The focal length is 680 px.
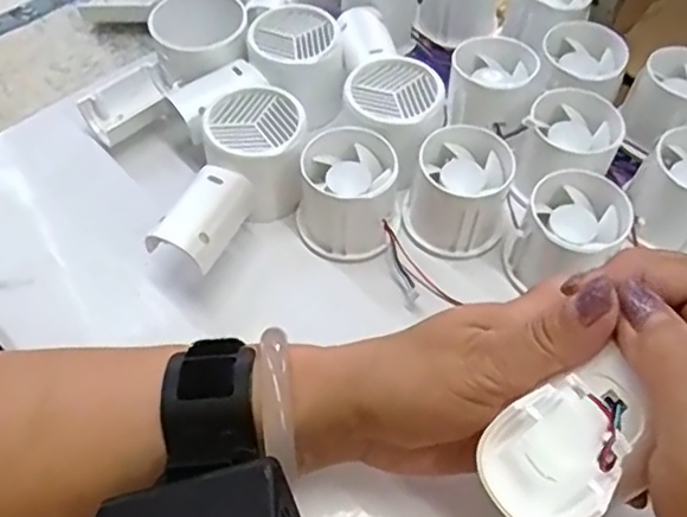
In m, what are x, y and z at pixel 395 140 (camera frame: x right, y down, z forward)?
(0.029, -0.066, 0.384)

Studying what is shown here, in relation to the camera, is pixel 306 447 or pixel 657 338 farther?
pixel 306 447

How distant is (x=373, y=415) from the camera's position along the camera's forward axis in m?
0.255

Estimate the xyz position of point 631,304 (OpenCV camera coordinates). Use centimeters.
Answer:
(9.1, 1.4, 21.6)

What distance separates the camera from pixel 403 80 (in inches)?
15.41

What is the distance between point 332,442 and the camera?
0.887 feet

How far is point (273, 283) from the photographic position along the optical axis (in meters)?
0.372

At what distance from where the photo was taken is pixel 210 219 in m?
0.348

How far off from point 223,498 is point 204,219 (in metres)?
0.151

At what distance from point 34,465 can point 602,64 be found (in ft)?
1.230

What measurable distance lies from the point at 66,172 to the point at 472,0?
0.928 ft

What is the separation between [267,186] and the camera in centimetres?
37.7

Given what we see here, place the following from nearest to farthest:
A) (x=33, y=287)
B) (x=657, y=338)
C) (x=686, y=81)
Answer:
(x=657, y=338) → (x=33, y=287) → (x=686, y=81)

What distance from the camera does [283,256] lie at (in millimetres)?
379

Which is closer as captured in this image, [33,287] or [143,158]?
[33,287]

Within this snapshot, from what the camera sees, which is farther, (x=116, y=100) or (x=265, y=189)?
(x=116, y=100)

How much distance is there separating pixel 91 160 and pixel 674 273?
334 mm

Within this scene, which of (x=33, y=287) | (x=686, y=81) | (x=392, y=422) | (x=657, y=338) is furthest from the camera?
(x=686, y=81)

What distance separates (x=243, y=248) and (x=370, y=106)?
0.107m

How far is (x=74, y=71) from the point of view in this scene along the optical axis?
18.44 inches

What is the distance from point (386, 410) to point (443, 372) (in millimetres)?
26

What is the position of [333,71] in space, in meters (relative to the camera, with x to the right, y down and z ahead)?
(-0.006, -0.116, 0.423)

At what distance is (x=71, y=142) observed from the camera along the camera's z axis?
1.407 ft
